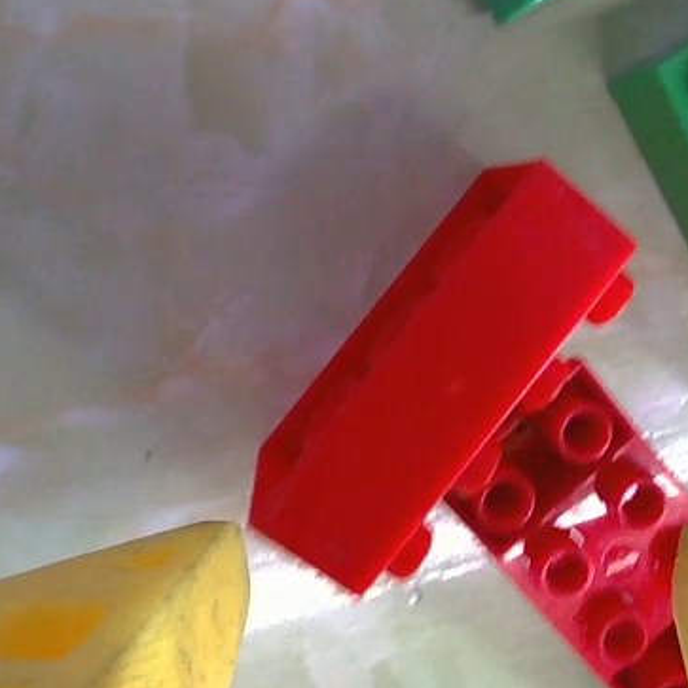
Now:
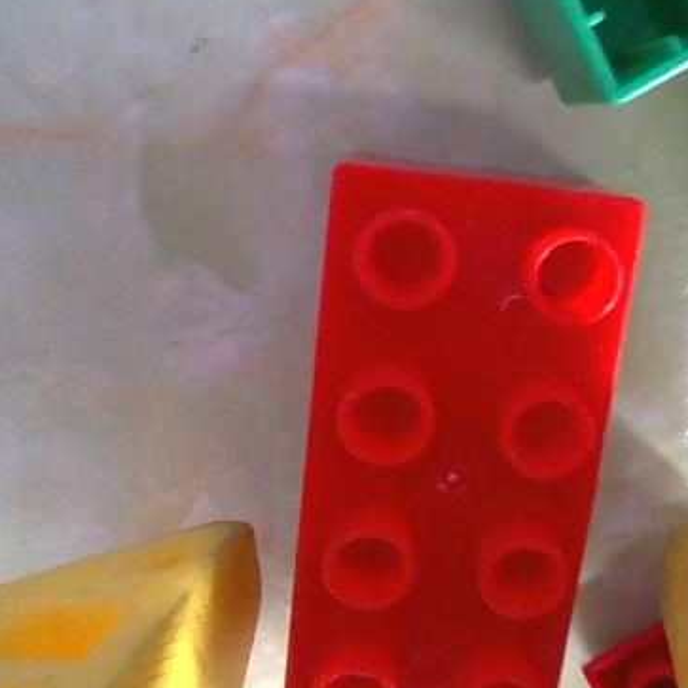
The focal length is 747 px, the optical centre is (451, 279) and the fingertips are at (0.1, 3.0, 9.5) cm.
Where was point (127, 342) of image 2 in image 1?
[164, 191]
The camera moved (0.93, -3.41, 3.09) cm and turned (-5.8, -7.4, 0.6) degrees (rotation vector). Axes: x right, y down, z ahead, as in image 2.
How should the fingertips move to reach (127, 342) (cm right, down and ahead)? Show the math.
In image 1: (164, 191)
Lens distortion: small
Corrected for the turn = (164, 191) rotated by (5.8, 7.4, -0.6) degrees = (265, 121)
Shift in y = 121 − 342 = -221 px
Pixels from centre = 121 − 279 = -158 px
Depth = (focal length × move down − pixels from centre × move ahead) / shift = (747 × (-3.41) − (-158) × 3.09) / (-221) = (-2547.27 − (-488.22)) / (-221) = -2059.05 / (-221) = 9.3 cm
Right of the camera = (x − centre x) × depth / focal length = (127 − 451) × 9.3 / 747 = -4.0 cm
Down from the camera = (y − centre y) × depth / focal length = (342 − 279) × 9.3 / 747 = 0.8 cm
Offset = (right, down, depth) − fingertips = (-4.0, 0.8, 9.3) − (0.1, 3.0, 9.5) = (-4.1, -2.2, -0.2) cm
Would closing now pinch that exact spot? no
